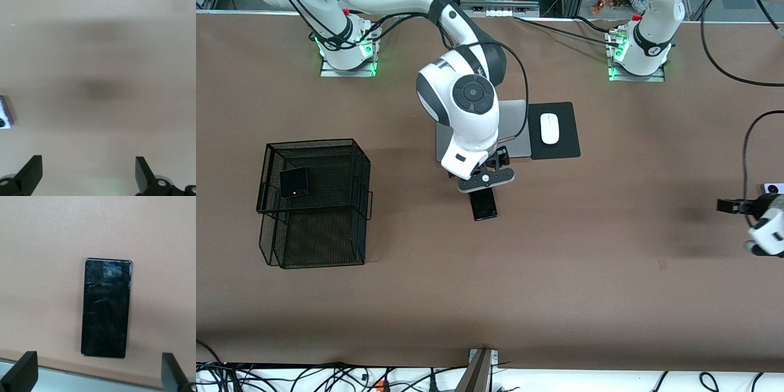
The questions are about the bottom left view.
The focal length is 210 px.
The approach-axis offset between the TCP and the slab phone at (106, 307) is 16.5 cm.
